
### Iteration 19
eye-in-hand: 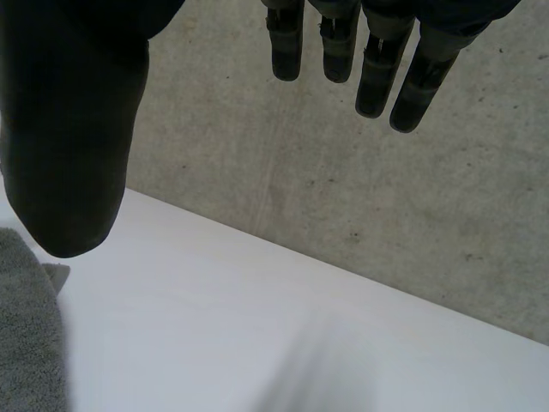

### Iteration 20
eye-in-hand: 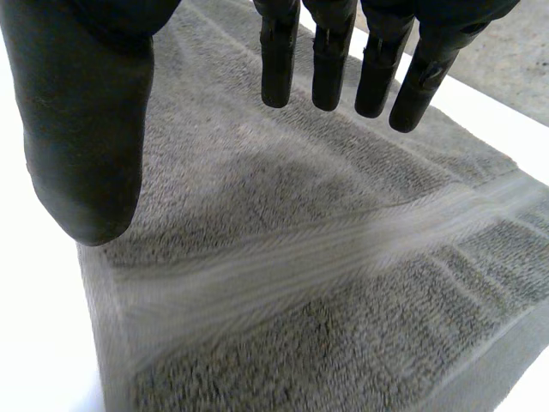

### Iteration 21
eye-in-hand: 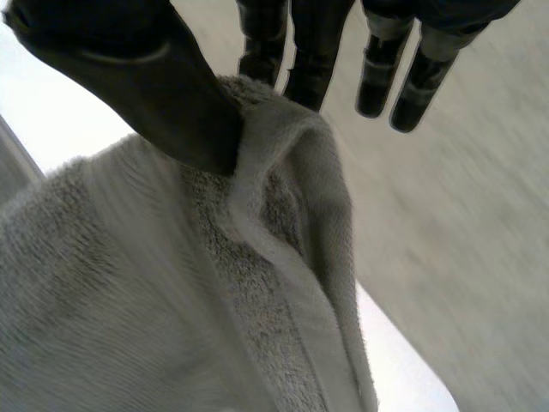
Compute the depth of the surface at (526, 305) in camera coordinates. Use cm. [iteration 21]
Approximately 50.7 cm
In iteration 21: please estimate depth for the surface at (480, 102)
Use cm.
Approximately 50.6 cm
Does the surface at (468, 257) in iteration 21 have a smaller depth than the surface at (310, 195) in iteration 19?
Yes
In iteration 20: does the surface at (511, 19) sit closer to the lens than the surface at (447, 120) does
No
